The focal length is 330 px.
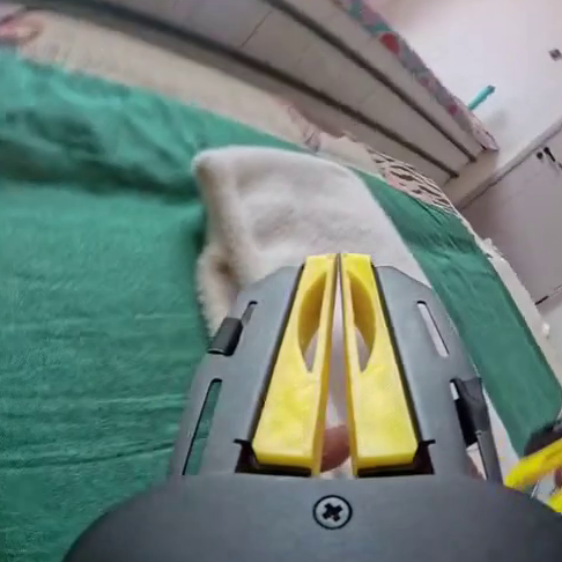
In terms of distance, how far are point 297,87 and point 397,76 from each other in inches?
21.15

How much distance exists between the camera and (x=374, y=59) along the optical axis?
124.2 cm

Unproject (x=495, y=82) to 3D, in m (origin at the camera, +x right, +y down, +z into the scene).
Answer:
(1.808, -1.748, 2.085)

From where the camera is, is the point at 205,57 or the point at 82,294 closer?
the point at 82,294

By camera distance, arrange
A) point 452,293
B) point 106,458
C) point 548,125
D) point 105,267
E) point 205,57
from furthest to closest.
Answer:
1. point 548,125
2. point 205,57
3. point 452,293
4. point 105,267
5. point 106,458

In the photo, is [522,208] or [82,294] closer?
[82,294]

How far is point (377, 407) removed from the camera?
0.070m

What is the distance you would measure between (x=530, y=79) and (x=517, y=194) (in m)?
1.055

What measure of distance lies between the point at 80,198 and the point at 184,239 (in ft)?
0.430

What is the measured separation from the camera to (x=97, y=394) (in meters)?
0.234

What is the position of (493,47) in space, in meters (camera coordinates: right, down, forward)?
(1.815, -2.110, 2.019)

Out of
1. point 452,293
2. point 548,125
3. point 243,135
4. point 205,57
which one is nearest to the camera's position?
point 243,135

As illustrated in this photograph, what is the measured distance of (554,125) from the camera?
1.794m

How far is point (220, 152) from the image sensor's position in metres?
0.382

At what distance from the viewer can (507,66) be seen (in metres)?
1.978

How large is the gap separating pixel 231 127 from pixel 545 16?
3263 mm

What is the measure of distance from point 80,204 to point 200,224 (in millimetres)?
147

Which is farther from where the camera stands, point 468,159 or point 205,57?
point 468,159

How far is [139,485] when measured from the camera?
0.211 meters

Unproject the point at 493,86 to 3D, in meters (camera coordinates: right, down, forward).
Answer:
(1.710, -1.640, 2.012)

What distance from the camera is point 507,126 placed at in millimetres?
2099

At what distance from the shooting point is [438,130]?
1.856 m

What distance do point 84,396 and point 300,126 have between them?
0.747 metres
